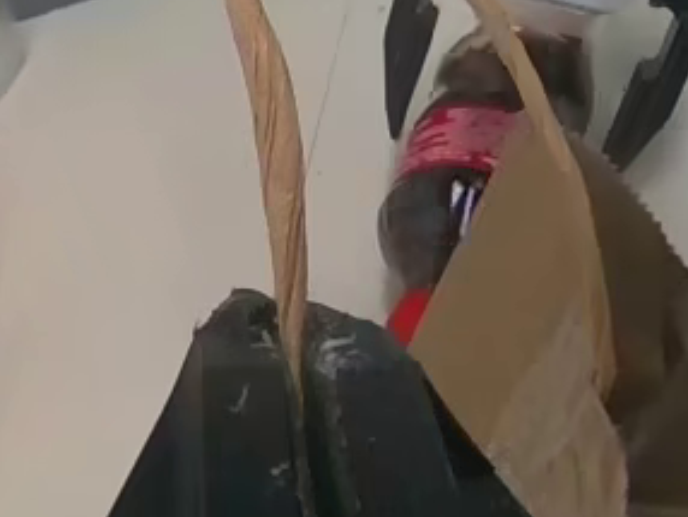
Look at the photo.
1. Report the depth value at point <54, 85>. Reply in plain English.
About 598 mm.
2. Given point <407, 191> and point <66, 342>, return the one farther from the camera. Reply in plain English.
Point <66, 342>, I'd say.
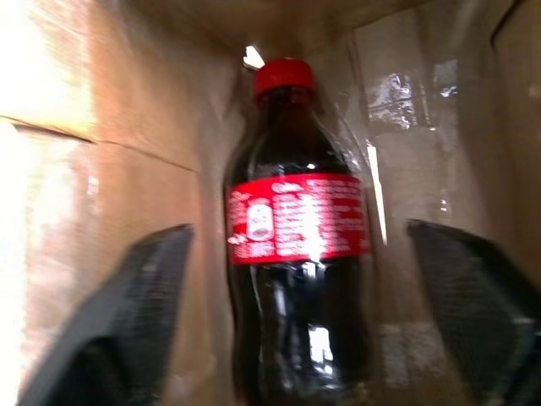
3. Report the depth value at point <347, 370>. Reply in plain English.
About 108 mm.
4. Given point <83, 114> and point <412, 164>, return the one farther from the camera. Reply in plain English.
Point <412, 164>, I'd say.
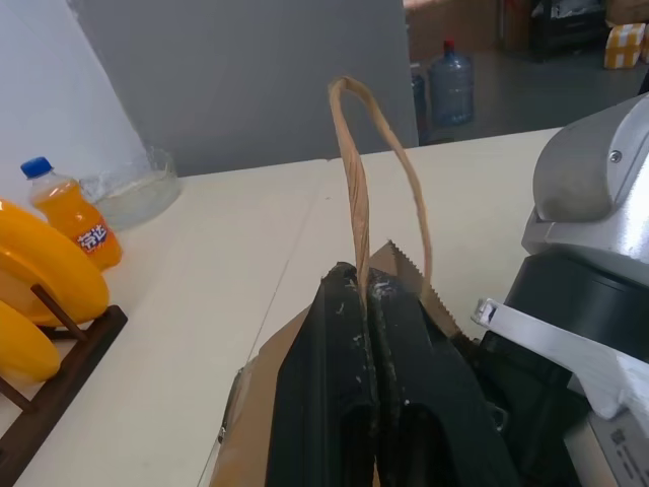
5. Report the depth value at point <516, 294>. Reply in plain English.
About 161 mm.
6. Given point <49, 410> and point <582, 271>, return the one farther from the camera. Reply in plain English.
Point <49, 410>, I'd say.
